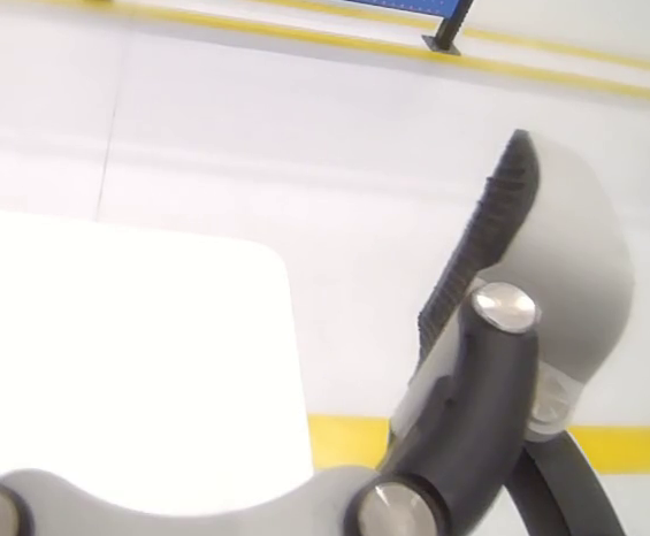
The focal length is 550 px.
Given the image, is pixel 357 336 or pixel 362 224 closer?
pixel 357 336

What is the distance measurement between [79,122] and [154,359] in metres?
1.228

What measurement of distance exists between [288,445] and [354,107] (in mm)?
1576

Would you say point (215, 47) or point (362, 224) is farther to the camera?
point (215, 47)

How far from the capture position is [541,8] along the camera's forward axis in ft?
7.769

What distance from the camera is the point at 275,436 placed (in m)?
0.405

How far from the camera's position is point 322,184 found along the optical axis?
1.550 meters

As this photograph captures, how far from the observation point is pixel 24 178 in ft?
4.060

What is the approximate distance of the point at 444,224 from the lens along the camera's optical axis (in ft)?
5.247

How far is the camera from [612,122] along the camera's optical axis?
2.304m

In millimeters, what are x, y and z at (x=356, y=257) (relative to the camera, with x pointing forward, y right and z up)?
(1420, 70, 25)

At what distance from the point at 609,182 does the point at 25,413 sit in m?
2.023

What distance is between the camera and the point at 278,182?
4.931 feet

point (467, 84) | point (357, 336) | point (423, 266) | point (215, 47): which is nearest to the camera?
point (357, 336)

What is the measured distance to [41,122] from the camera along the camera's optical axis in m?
1.364

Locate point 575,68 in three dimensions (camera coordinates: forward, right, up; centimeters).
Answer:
(251.5, 108.2, 85.6)

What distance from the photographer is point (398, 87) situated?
1997 millimetres

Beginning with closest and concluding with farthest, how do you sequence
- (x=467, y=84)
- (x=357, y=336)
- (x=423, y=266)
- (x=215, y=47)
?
(x=357, y=336), (x=423, y=266), (x=215, y=47), (x=467, y=84)

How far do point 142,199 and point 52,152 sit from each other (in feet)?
0.931

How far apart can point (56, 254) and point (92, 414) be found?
138mm

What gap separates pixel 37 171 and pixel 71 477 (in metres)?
1.132

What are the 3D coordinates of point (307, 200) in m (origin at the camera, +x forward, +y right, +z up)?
(1.491, -0.048, 0.171)
